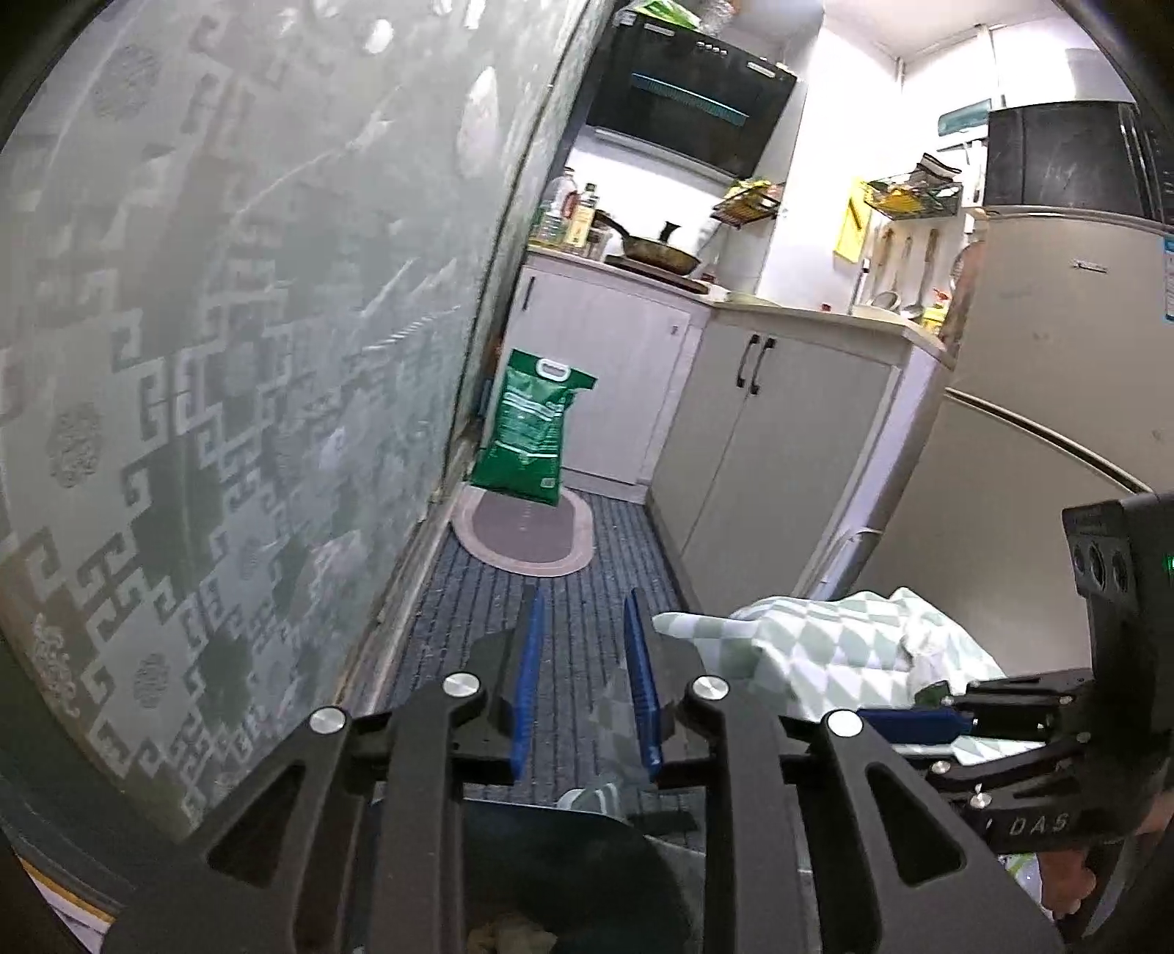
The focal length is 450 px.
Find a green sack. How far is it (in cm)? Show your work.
Location: (519, 461)
Endpoints: (512, 495), (554, 362)
Apparent size = √((554 - 512)² + (495 - 362)²) = 139 px
Physical size ≈ 41.8 cm
Depth = focal length · physical size / apparent size = 450 · 41.8 / 139 = 135.3 cm
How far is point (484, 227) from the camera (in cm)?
62.9
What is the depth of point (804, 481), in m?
0.689
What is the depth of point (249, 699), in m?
0.220
